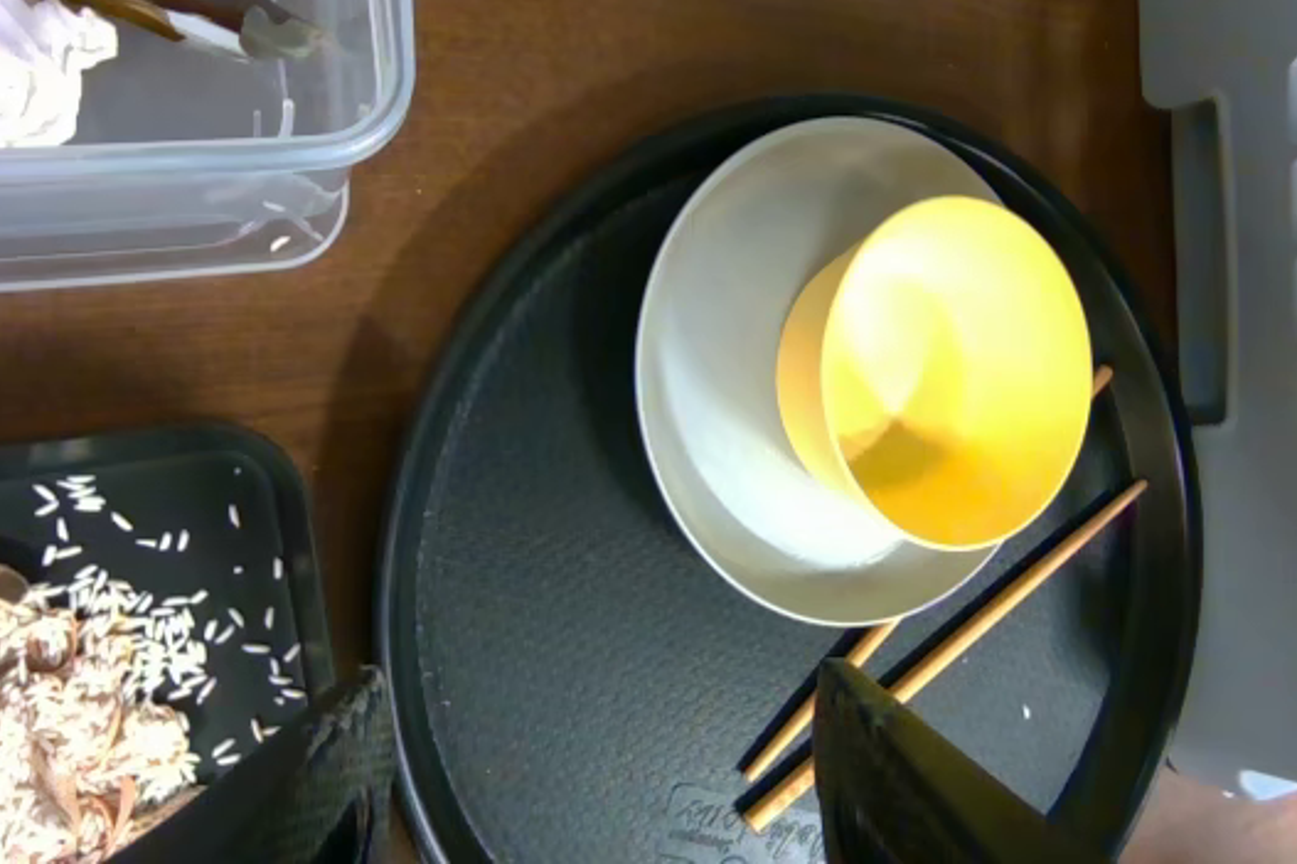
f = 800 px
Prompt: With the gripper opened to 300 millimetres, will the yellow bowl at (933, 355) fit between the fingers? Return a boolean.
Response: True

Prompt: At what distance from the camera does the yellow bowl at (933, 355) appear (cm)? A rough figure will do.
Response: ~32 centimetres

